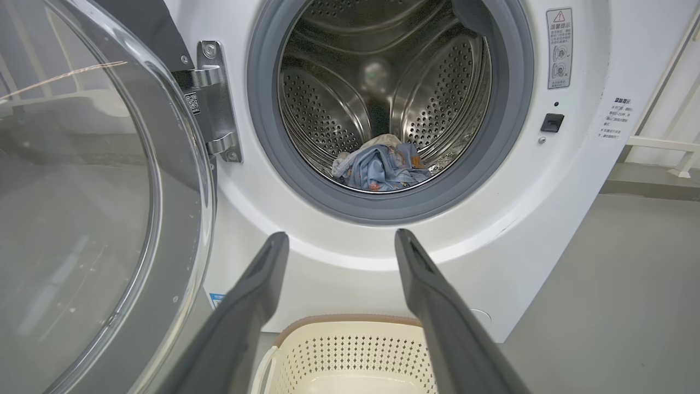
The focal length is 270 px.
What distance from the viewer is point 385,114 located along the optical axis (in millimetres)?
625

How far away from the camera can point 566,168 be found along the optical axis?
312mm

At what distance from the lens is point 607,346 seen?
1.698 ft

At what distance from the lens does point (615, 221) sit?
0.922 metres

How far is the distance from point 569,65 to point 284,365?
0.527 meters

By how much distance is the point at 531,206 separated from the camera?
1.127 ft

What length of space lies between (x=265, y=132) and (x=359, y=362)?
1.356 ft

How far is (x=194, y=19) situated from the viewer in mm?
252

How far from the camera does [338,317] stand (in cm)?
42.6

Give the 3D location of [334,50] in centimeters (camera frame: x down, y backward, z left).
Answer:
(-29.0, -53.7, 2.9)

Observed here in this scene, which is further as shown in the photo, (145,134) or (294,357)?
(294,357)

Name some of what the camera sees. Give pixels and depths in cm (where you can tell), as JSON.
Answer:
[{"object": "basket", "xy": [350, 318], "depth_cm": 42.5}, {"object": "washing machine door", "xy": [82, 219]}, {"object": "clothes", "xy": [380, 167], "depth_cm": 45.2}]

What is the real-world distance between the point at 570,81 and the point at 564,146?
74 mm

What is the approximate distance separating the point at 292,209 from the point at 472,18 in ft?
1.016

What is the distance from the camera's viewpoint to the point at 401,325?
1.377 feet

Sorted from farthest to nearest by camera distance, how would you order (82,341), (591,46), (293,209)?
(293,209) > (591,46) > (82,341)

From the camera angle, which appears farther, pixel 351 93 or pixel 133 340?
pixel 351 93

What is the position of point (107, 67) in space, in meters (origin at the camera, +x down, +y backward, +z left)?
(-0.082, -0.166, 0.158)
